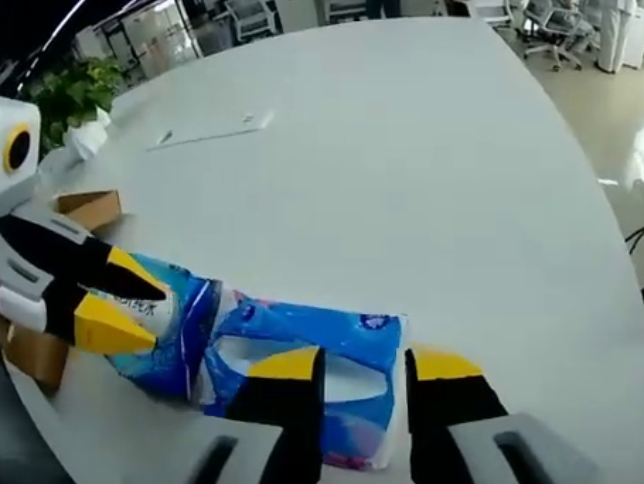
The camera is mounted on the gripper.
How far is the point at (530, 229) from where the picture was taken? 21.6 centimeters
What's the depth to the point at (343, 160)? 33.3 centimeters
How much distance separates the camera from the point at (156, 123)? 61.8 centimeters
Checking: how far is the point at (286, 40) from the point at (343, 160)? 69.0 centimeters
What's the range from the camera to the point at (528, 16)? 150.1 centimeters
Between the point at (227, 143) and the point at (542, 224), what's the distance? 43.5 centimeters
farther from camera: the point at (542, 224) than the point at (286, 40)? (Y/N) N
